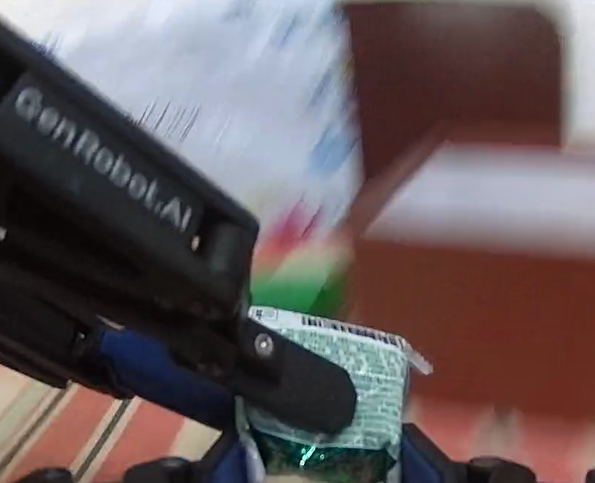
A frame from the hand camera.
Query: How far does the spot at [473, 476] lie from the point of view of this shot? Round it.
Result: 9 cm.
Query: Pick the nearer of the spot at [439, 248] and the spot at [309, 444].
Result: The nearer one is the spot at [309, 444].
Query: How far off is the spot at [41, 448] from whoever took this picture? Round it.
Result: Estimated at 25 cm.
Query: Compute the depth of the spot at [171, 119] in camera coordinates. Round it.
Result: Somewhere near 53 cm.
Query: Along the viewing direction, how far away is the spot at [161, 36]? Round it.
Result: It's 51 cm away.
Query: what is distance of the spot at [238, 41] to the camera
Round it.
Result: Approximately 50 cm.
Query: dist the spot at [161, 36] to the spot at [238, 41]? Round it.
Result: Just about 8 cm.
